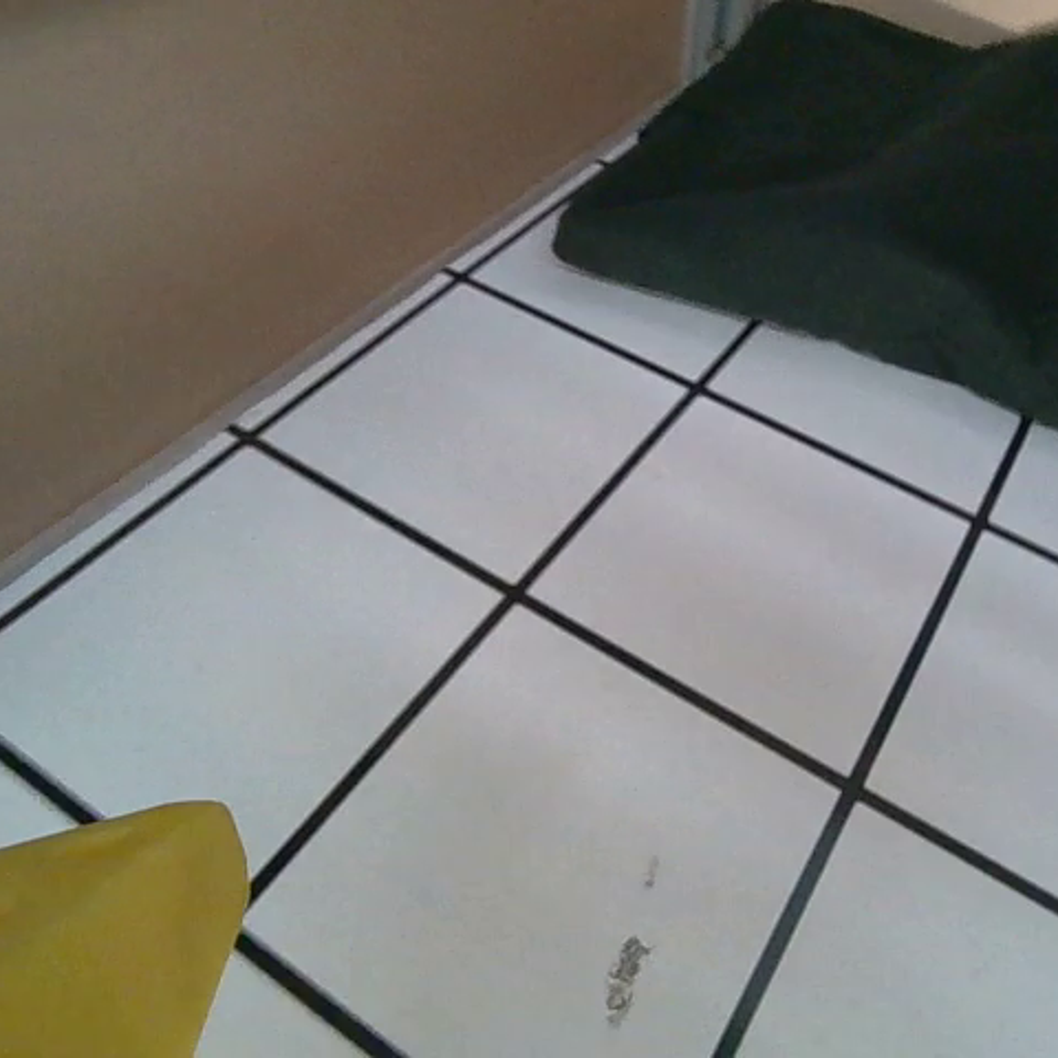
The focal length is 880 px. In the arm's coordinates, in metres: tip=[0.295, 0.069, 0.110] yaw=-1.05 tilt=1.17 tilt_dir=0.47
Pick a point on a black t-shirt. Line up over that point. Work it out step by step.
Black t-shirt: at (953, 199)
Spot straight below the gripper: (615, 1039)
Gap right in the image ≈ 0.106 m
Gap up in the image ≈ 0.248 m
Image right, in the arm's axes = (cos(yaw), sin(yaw)) = (cos(-1.05), sin(-1.05)) = (0.498, -0.867)
Image up, in the arm's axes = (-sin(yaw), cos(yaw)) = (0.867, 0.498)
Move = gap right × image right + gap up × image up = 0.106 × (0.498, -0.867) + 0.248 × (0.867, 0.498) = (0.268, 0.032) m
Goal = tip + move = (0.295, 0.069) + (0.268, 0.032) = (0.563, 0.101) m
Length of the move = √(0.268² + 0.032²) = 0.270 m
Lined up before moving (within 0.02 m)? 0.270 ≥ 0.02, so no
